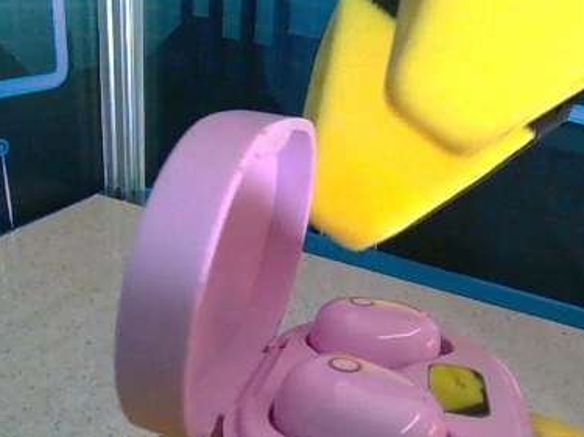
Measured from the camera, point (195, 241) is 0.057 m away.
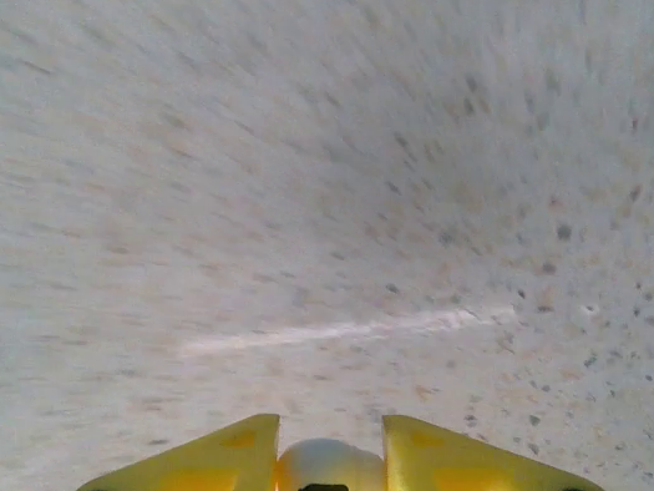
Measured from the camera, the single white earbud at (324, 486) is 0.083 m away.
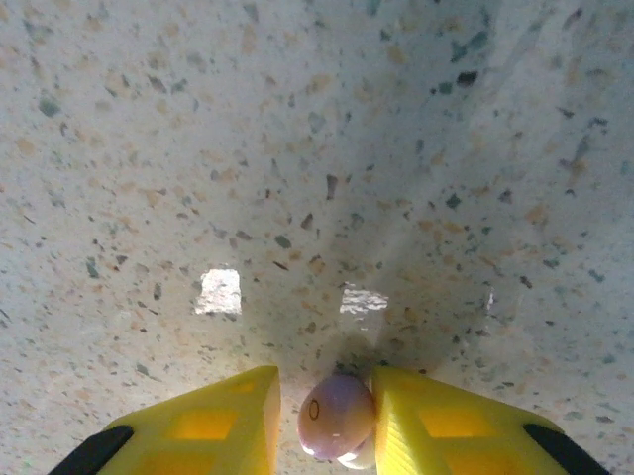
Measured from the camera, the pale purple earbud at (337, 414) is 0.081 m away.
